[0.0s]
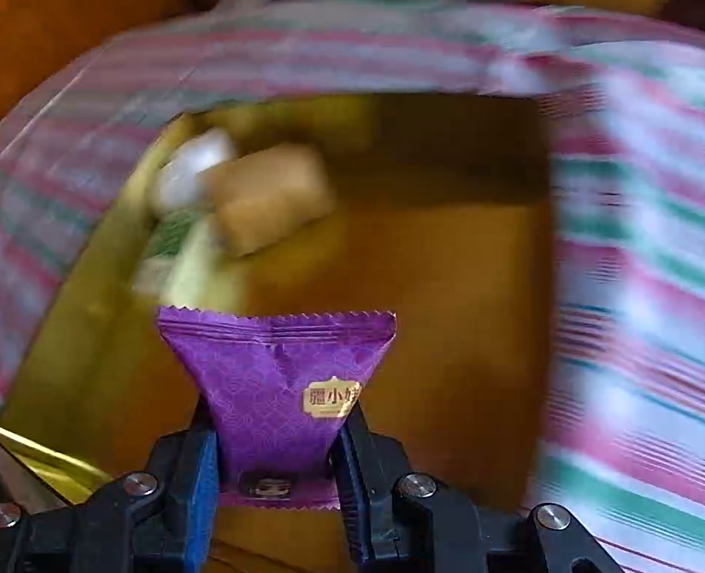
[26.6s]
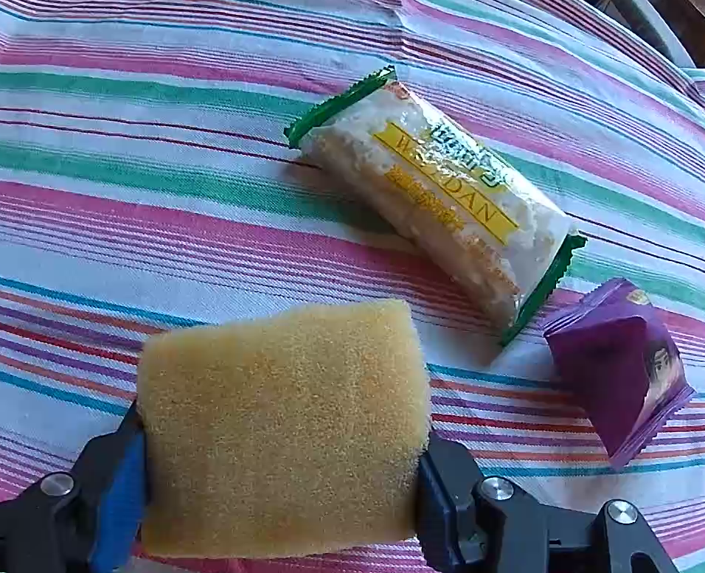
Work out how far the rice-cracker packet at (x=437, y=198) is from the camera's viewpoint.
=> Approx. 0.148 m
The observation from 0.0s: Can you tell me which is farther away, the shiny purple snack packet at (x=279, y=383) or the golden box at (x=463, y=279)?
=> The golden box
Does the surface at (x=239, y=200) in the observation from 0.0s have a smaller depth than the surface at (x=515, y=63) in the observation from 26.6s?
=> No
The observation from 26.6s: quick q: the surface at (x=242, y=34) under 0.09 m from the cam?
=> No
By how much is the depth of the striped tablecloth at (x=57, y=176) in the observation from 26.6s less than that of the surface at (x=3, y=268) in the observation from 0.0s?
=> 0.231 m
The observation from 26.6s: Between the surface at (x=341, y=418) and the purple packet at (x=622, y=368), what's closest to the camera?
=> The surface at (x=341, y=418)
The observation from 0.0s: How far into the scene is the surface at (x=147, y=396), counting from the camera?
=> Approx. 0.251 m
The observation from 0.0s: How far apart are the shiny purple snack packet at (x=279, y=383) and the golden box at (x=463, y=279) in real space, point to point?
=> Approx. 0.171 m
